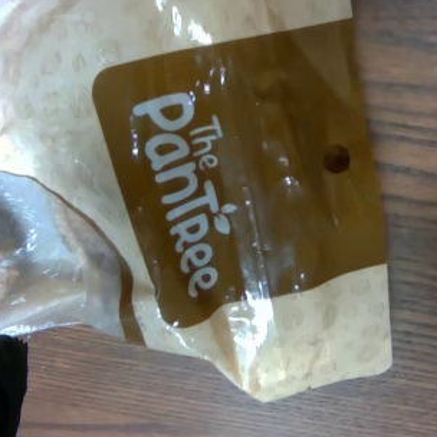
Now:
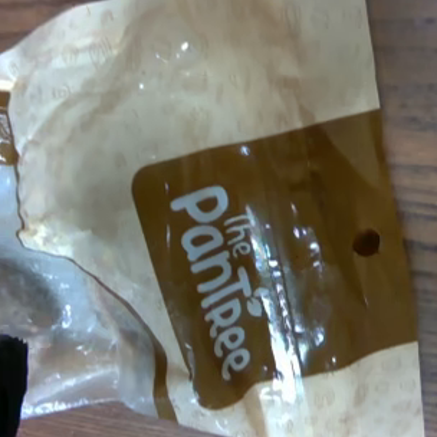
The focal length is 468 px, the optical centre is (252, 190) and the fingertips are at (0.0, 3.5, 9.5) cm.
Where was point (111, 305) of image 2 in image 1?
[77, 227]
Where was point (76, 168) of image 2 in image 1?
[35, 74]
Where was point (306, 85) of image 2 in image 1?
out of view
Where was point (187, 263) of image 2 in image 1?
[151, 172]
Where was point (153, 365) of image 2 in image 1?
[119, 285]
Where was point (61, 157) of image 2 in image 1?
[18, 62]
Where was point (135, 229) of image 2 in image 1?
[97, 136]
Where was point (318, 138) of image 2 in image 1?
[287, 46]
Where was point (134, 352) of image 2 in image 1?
[100, 274]
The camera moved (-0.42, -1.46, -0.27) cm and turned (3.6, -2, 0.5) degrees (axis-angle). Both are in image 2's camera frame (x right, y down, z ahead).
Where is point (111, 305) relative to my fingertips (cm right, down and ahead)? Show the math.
In image 1: (77, 227)
Lens distortion: small
Without the rotation = (77, 227) rotated by (-3.6, 2, -0.5) degrees = (95, 258)
Disparity in y = 258 - 305 = -47 px
Pixels from centre = 258 - 190 = 68 px
Depth = (focal length * move down - pixels from centre * move ahead) / disparity = (468 * (-1.46) - 68 * (-0.27)) / (-47) = (-683.28 - (-18.36)) / (-47) = -664.92 / (-47) = 14.1 cm
Right of the camera = (x - centre x) * depth / focal length = (111 - 252) * 14.1 / 468 = -4.2 cm
Down from the camera = (y - centre y) * depth / focal length = (305 - 190) * 14.1 / 468 = 3.5 cm
Offset = (right, down, depth) - fingertips = (-4.2, 3.5, 14.1) - (0.0, 3.5, 9.5) = (-4.2, 0.0, 4.6) cm
Is that point where the fingertips would close? no
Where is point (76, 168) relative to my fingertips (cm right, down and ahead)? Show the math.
In image 1: (35, 74)
Lens distortion: small
Without the rotation = (35, 74) rotated by (-3.6, 2, -0.5) degrees = (56, 108)
Disparity in y = 108 - 168 = -60 px
Pixels from centre = 108 - 190 = -82 px
Depth = (focal length * move down - pixels from centre * move ahead) / disparity = (468 * (-1.46) - (-82) * (-0.27)) / (-60) = (-683.28 - 22.14) / (-60) = -705.42 / (-60) = 11.8 cm
Right of the camera = (x - centre x) * depth / focal length = (76 - 252) * 11.8 / 468 = -4.4 cm
Down from the camera = (y - centre y) * depth / focal length = (168 - 190) * 11.8 / 468 = -0.6 cm
Offset = (right, down, depth) - fingertips = (-4.4, -0.6, 11.8) - (0.0, 3.5, 9.5) = (-4.4, -4.1, 2.3) cm
Is that point where the fingertips would close? no
